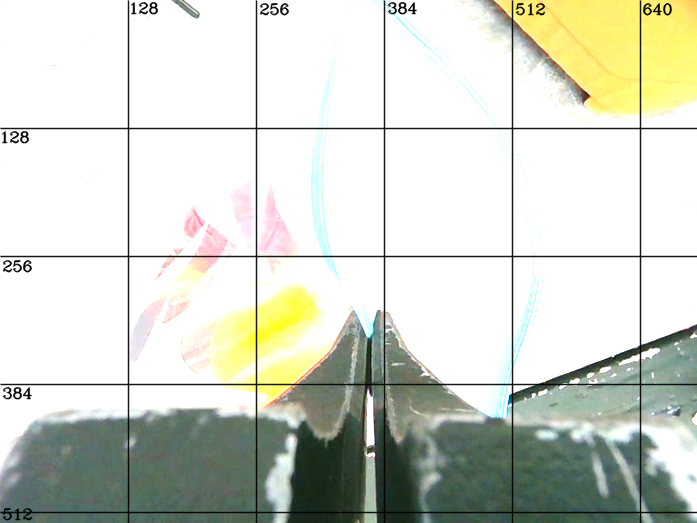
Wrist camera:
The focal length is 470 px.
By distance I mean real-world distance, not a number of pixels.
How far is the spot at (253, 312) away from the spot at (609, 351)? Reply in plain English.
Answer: It's about 31.8 cm.
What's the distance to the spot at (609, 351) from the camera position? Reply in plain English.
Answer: Looks like 41.3 cm.
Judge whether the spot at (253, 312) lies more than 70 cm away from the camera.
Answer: No
